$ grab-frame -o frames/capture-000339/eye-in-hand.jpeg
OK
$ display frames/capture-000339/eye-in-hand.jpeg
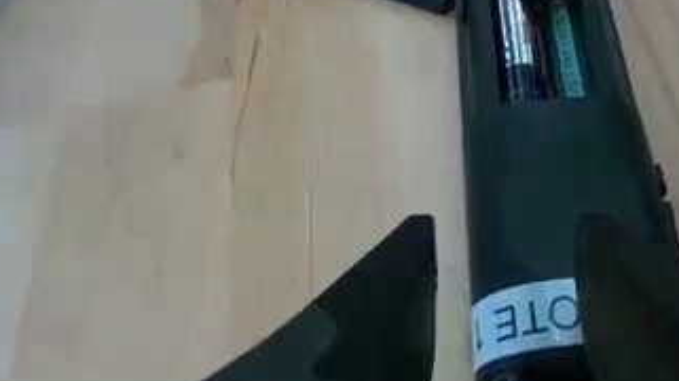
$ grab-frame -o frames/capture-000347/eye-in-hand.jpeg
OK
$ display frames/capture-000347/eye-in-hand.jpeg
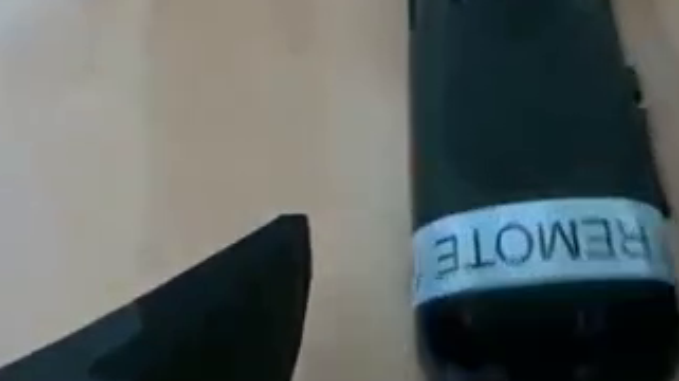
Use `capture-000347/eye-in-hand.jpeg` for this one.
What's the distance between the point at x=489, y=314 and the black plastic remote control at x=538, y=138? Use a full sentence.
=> The estimated distance from the black plastic remote control at x=538, y=138 to the point at x=489, y=314 is 2.9 cm.
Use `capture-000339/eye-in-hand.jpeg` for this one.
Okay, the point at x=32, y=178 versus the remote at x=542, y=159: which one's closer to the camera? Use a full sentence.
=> The nearer to the camera, of the point at x=32, y=178 and the remote at x=542, y=159, is the remote at x=542, y=159.
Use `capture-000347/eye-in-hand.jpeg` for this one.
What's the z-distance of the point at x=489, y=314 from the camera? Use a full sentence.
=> Seen from the camera, the point at x=489, y=314 lies at a depth of 9.6 cm.
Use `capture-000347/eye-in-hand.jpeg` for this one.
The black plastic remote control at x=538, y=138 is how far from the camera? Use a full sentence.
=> The black plastic remote control at x=538, y=138 is at a depth of 10.6 cm.
